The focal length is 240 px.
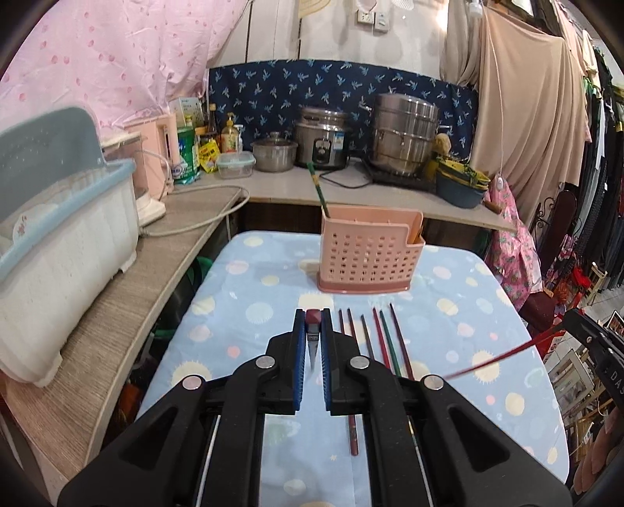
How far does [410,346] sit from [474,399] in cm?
14.3

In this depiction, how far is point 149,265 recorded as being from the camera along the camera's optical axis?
0.36 metres

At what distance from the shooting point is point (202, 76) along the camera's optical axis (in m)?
0.84

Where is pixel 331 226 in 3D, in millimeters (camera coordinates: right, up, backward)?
(29, 41, -363)

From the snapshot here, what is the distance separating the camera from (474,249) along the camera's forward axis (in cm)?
91.8

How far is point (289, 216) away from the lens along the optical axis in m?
0.84

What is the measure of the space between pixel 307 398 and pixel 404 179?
84.4 cm

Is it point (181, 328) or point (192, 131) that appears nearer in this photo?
point (181, 328)

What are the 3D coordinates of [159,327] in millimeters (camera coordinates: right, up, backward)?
(-374, -181, -477)

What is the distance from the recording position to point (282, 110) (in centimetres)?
106.0

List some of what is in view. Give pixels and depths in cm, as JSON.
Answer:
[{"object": "dark red chopstick", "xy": [313, 339], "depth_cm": 12.2}, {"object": "rice cooker", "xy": [321, 142], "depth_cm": 88.0}, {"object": "blue spotted tablecloth", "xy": [253, 303], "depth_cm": 39.8}, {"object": "counter", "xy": [281, 187], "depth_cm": 77.5}, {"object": "pink perforated utensil holder", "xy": [368, 252], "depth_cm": 39.1}]

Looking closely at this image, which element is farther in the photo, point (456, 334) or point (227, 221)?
point (227, 221)

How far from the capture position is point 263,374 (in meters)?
0.07

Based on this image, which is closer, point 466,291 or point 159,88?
point 466,291

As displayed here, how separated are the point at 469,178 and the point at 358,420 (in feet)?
2.75

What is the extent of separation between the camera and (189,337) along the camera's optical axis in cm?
32.3

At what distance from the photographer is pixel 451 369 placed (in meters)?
0.29

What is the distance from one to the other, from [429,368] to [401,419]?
1.063 feet
